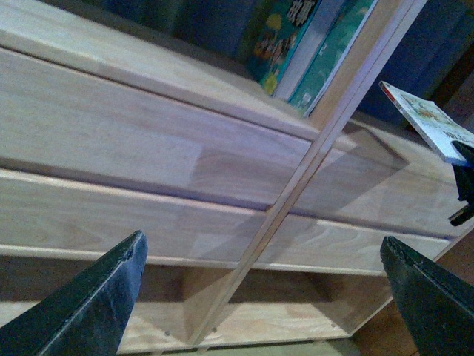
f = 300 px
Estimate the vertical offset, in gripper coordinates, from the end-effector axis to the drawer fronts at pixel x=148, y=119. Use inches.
1.8 inches down
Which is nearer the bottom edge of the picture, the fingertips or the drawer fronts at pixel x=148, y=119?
the fingertips
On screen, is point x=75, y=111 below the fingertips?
no
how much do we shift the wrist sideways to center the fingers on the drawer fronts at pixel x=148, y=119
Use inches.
4.7 inches to the left
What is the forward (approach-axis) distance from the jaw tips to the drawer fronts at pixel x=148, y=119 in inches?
11.0 inches
